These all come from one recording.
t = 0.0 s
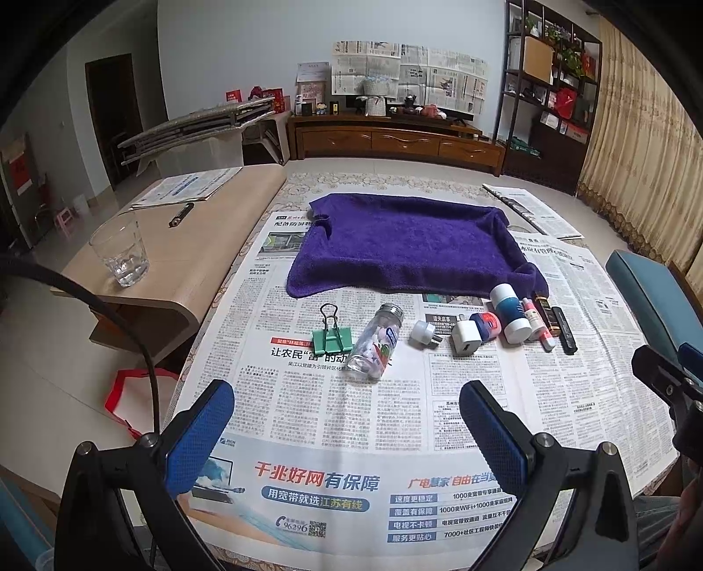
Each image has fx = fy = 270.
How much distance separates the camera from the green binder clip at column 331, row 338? ~29.0 centimeters
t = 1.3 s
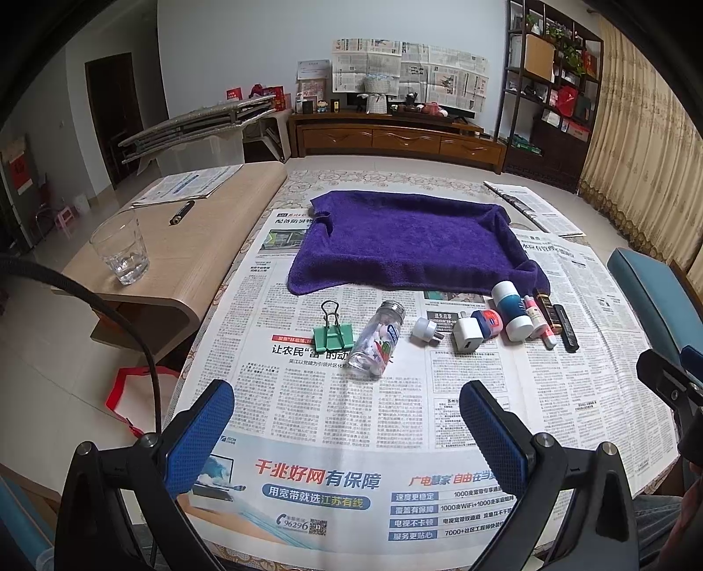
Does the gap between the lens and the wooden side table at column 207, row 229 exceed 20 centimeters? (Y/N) Y
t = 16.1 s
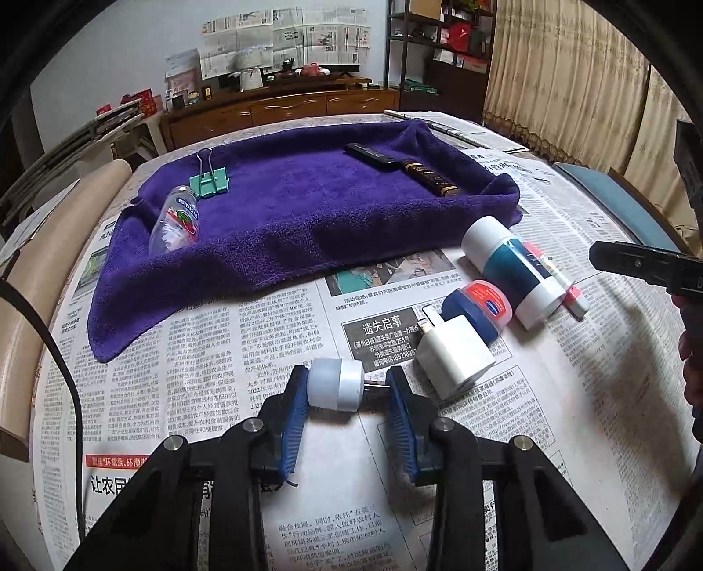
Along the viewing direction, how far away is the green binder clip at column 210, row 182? ~23.2 centimeters
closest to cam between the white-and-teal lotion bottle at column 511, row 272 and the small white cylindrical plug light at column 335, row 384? the small white cylindrical plug light
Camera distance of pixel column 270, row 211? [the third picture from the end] ~51.4 centimeters
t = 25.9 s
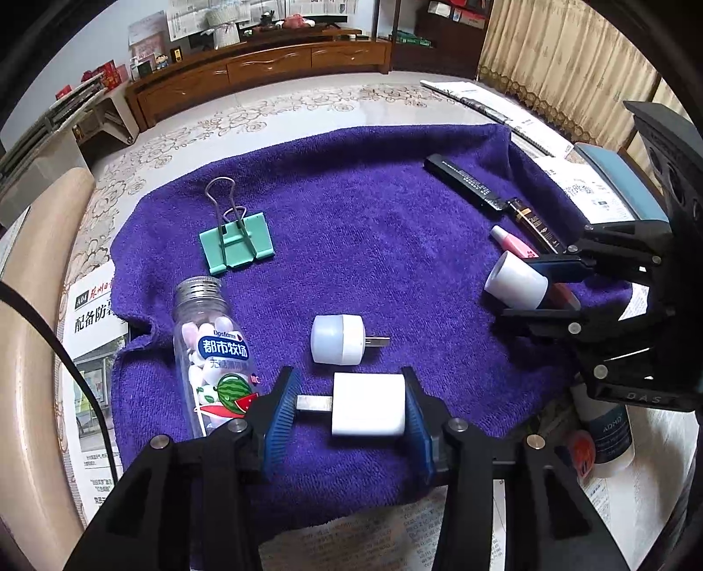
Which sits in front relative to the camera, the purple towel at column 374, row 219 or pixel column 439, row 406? pixel column 439, row 406
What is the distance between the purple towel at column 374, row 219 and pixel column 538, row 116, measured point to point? ~266.0 centimeters
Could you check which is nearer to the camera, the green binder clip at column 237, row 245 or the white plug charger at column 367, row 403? the white plug charger
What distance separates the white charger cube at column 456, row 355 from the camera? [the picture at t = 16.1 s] ~10.8 centimeters
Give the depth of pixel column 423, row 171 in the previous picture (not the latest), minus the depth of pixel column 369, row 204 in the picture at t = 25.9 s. 6.3 centimeters
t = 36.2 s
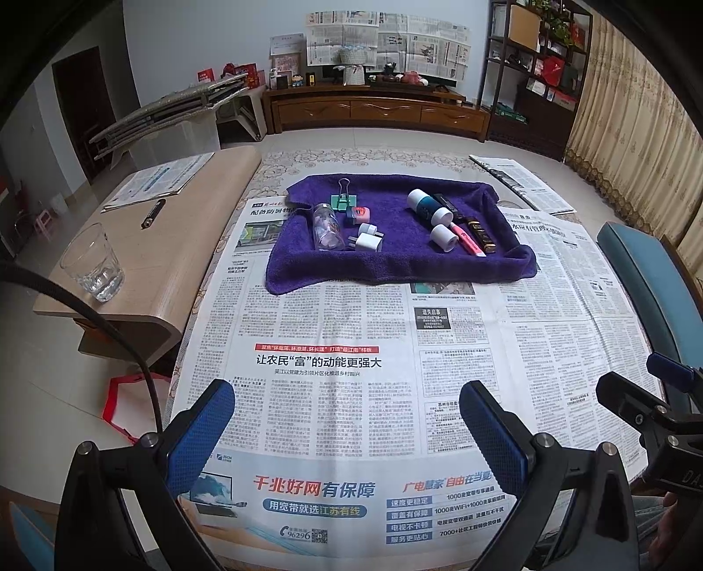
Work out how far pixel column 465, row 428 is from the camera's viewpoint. ~23.1 centimeters
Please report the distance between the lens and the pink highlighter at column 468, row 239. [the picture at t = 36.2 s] ~36.6 centimeters
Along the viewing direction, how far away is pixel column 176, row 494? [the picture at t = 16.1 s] ~4.4 centimeters
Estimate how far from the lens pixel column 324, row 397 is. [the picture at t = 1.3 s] ~25.4 centimeters
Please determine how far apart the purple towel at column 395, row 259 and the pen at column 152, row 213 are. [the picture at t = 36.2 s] ~41.9 centimeters
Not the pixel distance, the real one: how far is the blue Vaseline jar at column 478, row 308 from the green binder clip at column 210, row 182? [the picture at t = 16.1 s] ~26.6 centimeters
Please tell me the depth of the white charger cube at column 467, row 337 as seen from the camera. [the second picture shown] ~26.8 centimeters
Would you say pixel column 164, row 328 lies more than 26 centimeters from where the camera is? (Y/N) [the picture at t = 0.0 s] Y
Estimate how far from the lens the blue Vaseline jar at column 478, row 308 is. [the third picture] ~13.0 centimeters
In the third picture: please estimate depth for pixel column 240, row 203 ~22.1 centimeters
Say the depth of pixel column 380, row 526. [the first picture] ~17.0 centimeters
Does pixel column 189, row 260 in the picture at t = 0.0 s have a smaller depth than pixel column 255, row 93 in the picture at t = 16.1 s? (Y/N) Y
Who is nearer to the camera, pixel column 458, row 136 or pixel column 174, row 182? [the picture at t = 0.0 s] pixel column 174, row 182
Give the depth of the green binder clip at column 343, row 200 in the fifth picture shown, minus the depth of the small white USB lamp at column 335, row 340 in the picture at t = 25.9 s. 30.0 centimeters
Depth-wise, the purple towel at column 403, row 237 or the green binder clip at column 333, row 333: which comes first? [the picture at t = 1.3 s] the green binder clip
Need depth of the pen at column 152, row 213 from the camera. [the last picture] ~36.7 centimeters
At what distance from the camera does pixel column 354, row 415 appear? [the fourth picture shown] ~9.4 centimeters
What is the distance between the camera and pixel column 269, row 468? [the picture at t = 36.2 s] ~21.2 centimeters
